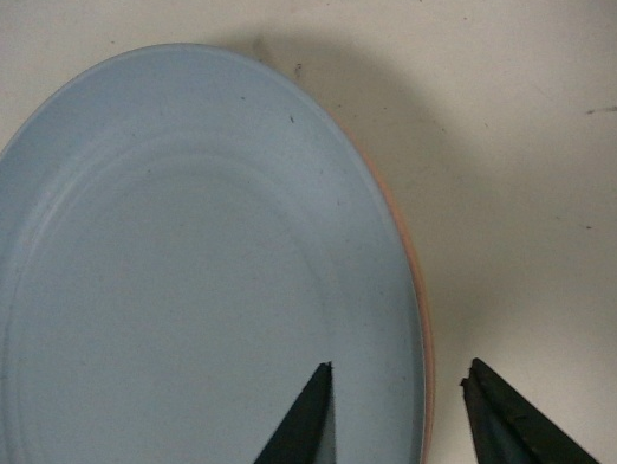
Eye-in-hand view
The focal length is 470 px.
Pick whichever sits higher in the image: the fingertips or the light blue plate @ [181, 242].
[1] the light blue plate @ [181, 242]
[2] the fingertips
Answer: [1]
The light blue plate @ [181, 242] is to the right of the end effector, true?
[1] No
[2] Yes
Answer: [1]
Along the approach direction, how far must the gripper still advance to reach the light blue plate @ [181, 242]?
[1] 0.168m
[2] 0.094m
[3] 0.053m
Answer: [2]
